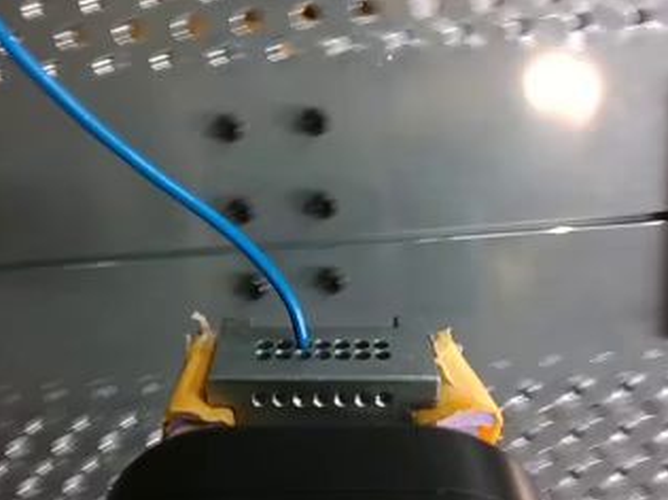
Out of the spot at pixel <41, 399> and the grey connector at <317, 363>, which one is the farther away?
the spot at pixel <41, 399>
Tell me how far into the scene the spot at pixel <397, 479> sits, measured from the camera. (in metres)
0.078 m
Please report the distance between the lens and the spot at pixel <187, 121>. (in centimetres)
22.5 cm
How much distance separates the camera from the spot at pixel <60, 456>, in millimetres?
263 mm
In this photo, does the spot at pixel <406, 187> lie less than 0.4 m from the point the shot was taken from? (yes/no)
yes
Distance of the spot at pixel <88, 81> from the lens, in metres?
0.221 m
